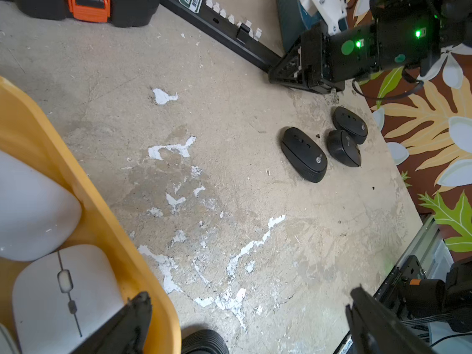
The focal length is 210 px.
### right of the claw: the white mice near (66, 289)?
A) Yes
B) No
B) No

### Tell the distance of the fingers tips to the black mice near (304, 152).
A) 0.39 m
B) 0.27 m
B) 0.27 m

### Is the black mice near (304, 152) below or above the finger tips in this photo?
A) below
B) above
B) above

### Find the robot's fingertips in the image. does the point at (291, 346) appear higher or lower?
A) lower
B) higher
A) lower

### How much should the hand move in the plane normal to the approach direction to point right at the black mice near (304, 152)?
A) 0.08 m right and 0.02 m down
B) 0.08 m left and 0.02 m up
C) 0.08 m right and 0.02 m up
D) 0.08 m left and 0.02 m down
A) 0.08 m right and 0.02 m down

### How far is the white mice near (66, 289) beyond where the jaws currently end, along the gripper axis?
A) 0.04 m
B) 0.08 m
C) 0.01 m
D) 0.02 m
A) 0.04 m

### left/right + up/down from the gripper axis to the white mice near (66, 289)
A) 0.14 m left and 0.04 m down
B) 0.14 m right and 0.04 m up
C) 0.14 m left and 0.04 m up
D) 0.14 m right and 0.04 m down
A) 0.14 m left and 0.04 m down

